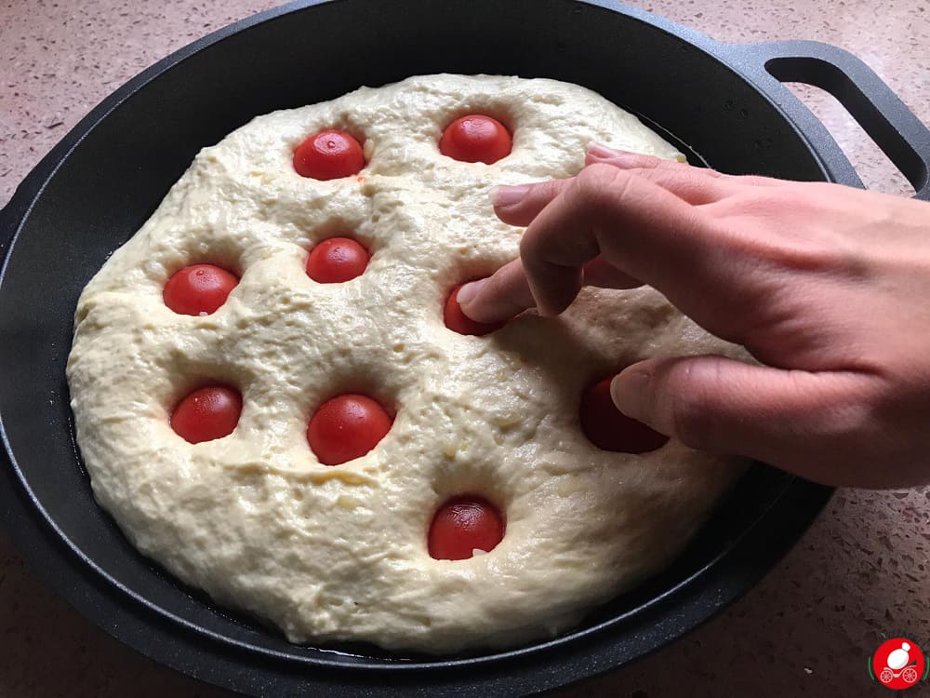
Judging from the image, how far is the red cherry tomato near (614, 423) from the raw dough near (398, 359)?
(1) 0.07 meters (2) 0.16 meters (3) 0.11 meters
1
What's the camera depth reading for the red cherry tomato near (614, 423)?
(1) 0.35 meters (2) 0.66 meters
1
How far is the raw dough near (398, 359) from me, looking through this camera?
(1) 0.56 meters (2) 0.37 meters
2
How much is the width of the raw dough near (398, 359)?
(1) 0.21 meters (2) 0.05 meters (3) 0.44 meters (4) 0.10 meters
1
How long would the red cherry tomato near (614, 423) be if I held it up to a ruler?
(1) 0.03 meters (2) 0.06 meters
1
